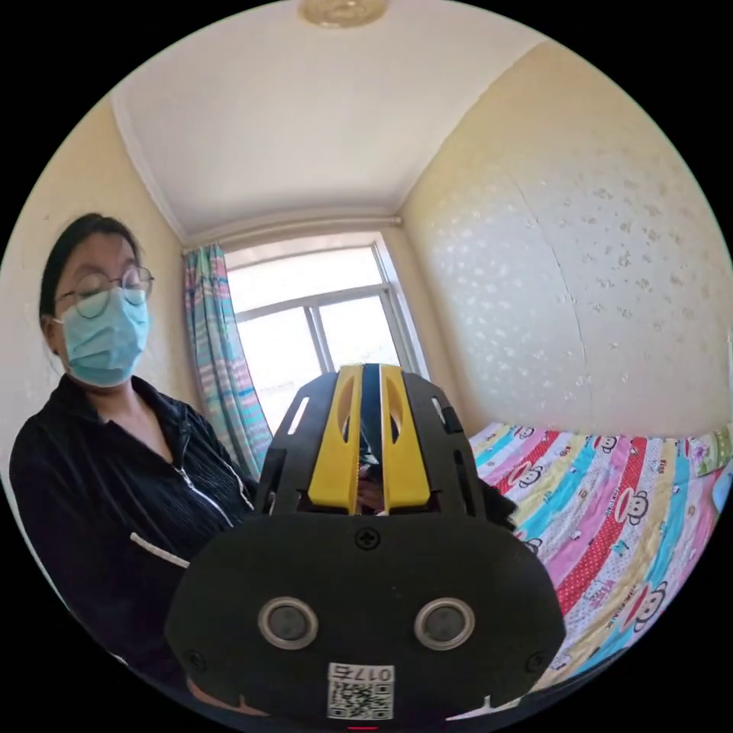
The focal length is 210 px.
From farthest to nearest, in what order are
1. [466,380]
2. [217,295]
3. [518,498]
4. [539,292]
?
[466,380] → [217,295] → [539,292] → [518,498]

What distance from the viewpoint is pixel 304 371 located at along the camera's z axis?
6.228ft

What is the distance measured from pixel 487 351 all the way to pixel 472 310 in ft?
1.214

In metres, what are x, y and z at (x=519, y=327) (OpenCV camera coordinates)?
(1.078, -0.328, 1.261)

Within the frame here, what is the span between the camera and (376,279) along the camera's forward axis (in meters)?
2.226

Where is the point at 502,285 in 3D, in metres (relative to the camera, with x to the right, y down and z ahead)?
(0.987, -0.637, 1.290)

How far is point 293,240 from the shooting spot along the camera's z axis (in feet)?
5.708

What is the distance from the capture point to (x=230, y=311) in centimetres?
149.7

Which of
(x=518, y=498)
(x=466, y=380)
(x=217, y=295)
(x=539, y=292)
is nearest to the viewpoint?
(x=518, y=498)

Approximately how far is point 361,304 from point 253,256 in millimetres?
1210

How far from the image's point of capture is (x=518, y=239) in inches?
40.76

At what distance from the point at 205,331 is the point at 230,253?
812mm

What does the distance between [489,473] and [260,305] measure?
7.484ft

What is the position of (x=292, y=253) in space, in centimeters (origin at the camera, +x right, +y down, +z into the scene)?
(-77.6, -125.0, 195.1)

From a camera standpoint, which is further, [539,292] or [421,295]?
[421,295]

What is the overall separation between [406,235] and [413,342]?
1.241 metres

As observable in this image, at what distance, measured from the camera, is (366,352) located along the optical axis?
2.106m

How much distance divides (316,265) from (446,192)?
1.460 meters

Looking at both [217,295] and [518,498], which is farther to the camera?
[217,295]

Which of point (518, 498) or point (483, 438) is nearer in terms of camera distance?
point (518, 498)

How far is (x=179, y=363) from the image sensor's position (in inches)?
50.19

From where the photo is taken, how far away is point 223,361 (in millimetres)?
1402

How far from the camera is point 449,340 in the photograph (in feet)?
6.587
